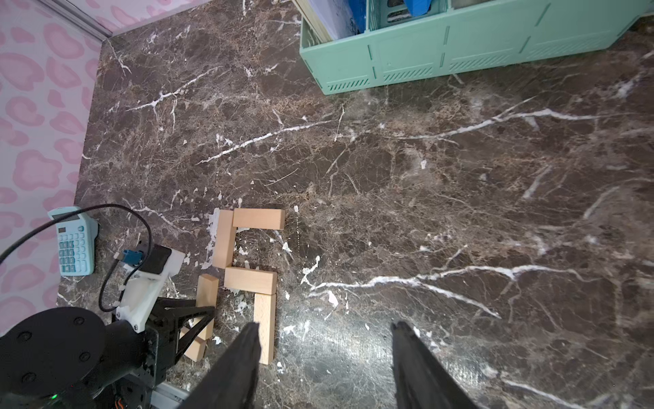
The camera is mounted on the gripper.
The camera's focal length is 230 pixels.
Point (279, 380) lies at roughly 0.34 m from the camera.
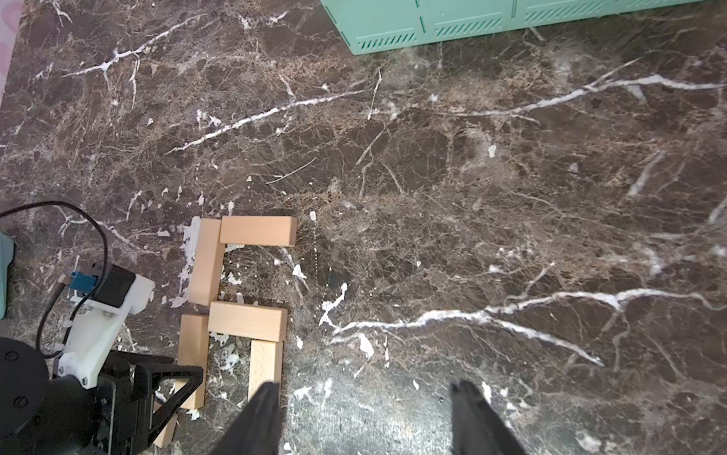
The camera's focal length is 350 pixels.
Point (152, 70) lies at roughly 0.48 m from the camera.
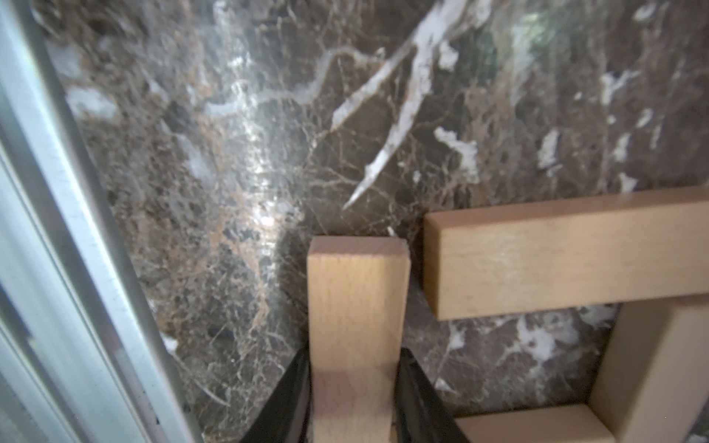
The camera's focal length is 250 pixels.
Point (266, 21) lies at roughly 0.06 m from the camera.
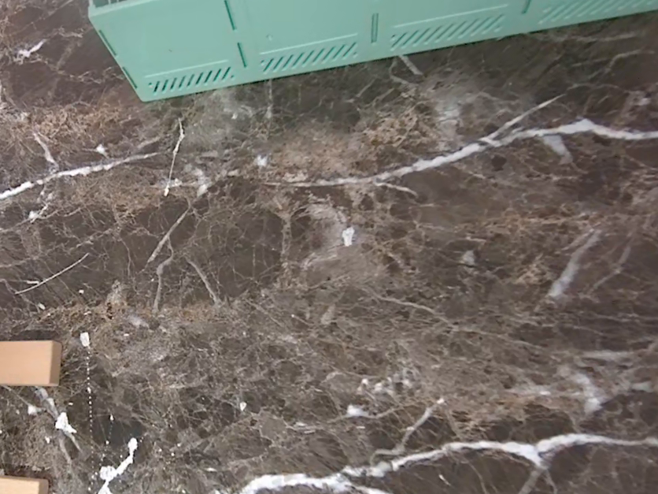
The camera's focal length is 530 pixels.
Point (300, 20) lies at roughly 0.35 m from the camera.
